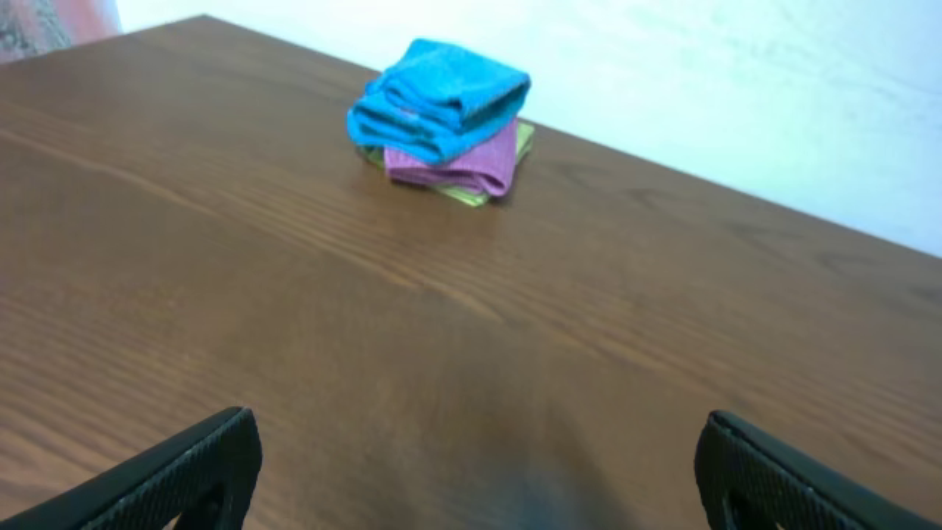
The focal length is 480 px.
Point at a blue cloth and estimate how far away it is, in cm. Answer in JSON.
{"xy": [446, 97], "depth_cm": 38.3}
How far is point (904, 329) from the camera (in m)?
0.428
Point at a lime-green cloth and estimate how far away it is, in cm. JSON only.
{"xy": [457, 192], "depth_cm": 42.1}
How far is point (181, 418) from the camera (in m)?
0.232
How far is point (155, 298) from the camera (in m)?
0.282
